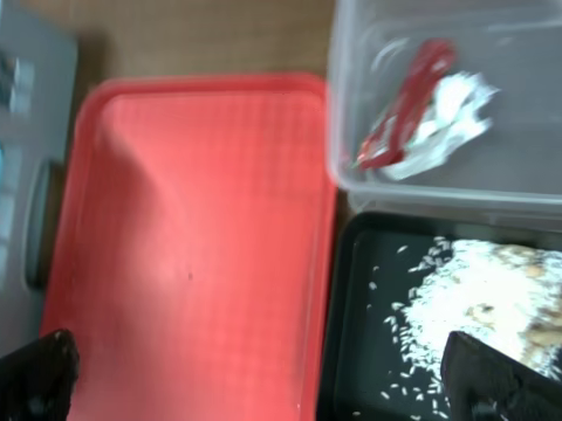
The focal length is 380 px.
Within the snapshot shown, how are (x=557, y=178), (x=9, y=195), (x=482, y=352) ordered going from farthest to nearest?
(x=9, y=195)
(x=557, y=178)
(x=482, y=352)

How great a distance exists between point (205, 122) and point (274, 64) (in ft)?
0.305

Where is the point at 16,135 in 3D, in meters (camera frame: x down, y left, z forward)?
(-0.079, 0.277, 0.380)

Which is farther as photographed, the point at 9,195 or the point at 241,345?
the point at 9,195

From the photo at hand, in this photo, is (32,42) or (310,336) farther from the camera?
(32,42)

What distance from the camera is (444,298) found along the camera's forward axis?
317 mm

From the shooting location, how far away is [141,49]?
1.430ft

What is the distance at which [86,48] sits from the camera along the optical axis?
457 millimetres

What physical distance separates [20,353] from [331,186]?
29.7 cm

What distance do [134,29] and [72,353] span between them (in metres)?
0.452

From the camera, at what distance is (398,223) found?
1.052 feet

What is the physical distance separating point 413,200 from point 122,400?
1.104ft

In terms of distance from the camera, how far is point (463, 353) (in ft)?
0.290

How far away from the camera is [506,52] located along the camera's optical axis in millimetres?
335

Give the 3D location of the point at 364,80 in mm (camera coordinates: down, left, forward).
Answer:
(-120, -77, 353)

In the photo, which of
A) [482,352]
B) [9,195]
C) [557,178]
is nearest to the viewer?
[482,352]

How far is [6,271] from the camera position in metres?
0.370

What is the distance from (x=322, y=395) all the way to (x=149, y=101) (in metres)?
0.346

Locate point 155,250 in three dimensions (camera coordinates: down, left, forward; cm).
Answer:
(4.2, 13.0, 38.7)

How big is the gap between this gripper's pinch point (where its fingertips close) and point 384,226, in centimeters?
25.4

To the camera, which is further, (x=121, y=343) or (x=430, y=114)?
(x=121, y=343)

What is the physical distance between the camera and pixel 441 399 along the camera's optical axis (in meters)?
0.307

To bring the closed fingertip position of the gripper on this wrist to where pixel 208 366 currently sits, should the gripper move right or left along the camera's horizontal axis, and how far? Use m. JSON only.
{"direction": "left", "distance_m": 0.063}

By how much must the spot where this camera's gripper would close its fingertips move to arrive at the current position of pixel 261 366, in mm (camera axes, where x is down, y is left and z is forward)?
(107, 12, 249)

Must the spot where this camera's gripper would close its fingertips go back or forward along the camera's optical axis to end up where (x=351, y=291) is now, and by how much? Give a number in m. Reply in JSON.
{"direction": "forward", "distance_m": 0.241}

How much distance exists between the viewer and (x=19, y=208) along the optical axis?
0.383 meters
